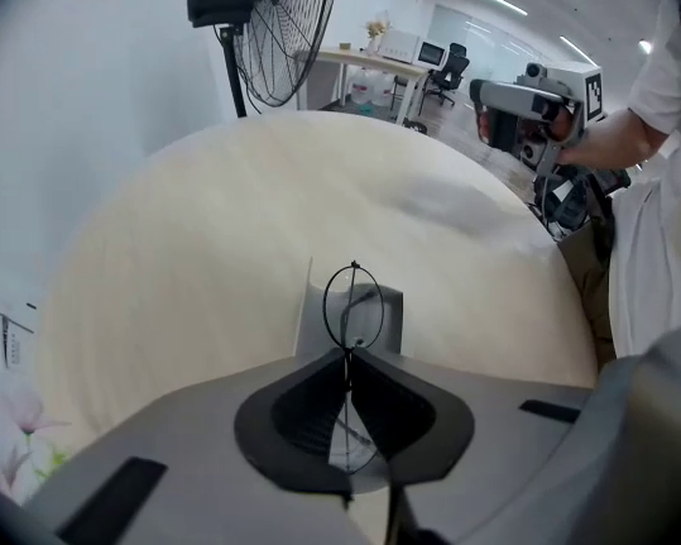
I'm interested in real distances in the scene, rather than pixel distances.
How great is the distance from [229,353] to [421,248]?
0.767 feet

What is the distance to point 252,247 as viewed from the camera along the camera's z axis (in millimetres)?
202

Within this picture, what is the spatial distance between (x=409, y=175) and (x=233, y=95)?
2.425 feet

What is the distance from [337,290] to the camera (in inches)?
7.13

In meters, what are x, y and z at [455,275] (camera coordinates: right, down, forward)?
(0.141, 0.005, 0.212)

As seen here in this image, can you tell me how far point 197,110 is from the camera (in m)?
0.726

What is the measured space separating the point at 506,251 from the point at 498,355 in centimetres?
15.9

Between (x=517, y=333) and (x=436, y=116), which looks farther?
(x=436, y=116)

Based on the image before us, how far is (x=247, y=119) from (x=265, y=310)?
43.0 cm

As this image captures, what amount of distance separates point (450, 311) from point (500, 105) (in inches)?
8.75

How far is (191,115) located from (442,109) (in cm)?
366.9

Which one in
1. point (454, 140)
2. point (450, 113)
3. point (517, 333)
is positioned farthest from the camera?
point (450, 113)

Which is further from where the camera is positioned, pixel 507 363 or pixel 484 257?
pixel 484 257

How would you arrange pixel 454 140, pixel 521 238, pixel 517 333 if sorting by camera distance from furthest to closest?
pixel 454 140 > pixel 521 238 > pixel 517 333

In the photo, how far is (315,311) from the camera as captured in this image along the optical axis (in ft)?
0.551

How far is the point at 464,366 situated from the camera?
6.58 inches

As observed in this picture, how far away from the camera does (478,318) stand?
19.1 cm

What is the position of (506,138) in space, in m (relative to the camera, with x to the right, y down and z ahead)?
(0.205, -0.162, 0.154)

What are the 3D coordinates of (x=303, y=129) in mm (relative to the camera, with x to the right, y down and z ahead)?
(-76, -282, 316)

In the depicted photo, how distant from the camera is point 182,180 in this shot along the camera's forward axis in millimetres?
246

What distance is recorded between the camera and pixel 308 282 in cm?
18.4

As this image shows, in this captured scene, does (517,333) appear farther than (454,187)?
No

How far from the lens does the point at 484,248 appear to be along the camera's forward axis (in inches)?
9.08
